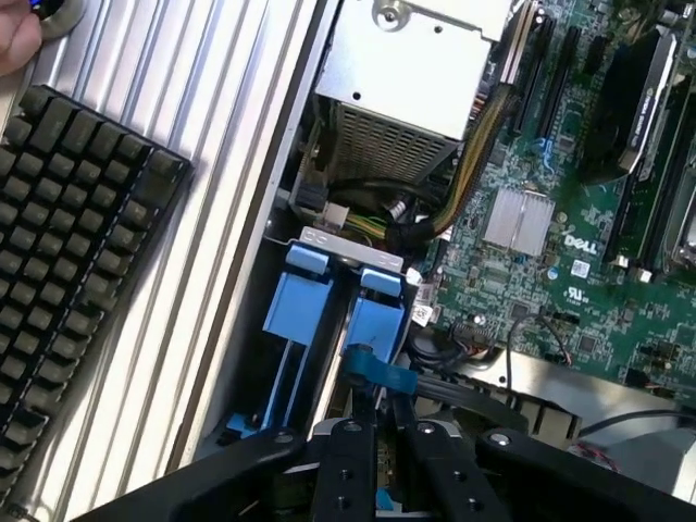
Q1. Give me the range from the camera to the disk located at x=375, y=325. Reply in plain English.
A1. The camera's distance to the disk located at x=375, y=325 comes out to 181 millimetres.

Q2. What's the depth to the blue drive cage located at x=295, y=314? Reply in plain English.
A2. The camera sees the blue drive cage located at x=295, y=314 at a depth of 180 millimetres.

Q3. the depth at the spot at pixel x=314, y=362? Reply in plain English.
A3. Relative to the camera, the spot at pixel x=314, y=362 sits at a depth of 210 millimetres.

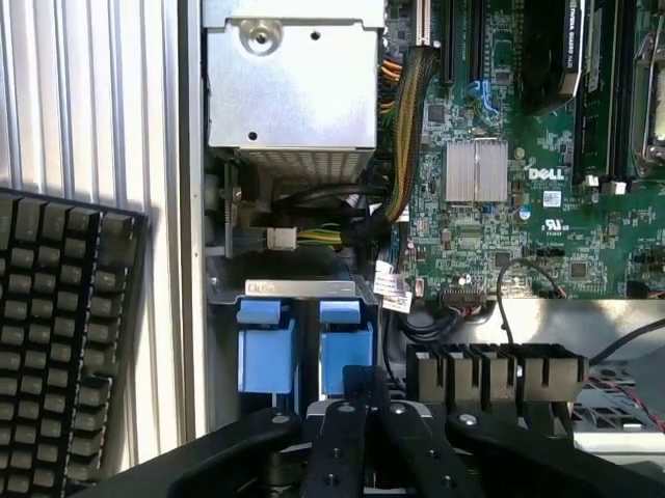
Q4. Give me the range from the camera to the disk located at x=346, y=353. Reply in plain English.
A4. The camera's distance to the disk located at x=346, y=353 comes out to 168 millimetres.

Q5. What's the depth to the motherboard located at x=520, y=156? Reply in plain English.
A5. The camera sees the motherboard located at x=520, y=156 at a depth of 299 millimetres.

Q6. the depth at the spot at pixel x=559, y=64? Reply in plain English.
A6. Relative to the camera, the spot at pixel x=559, y=64 sits at a depth of 232 millimetres.

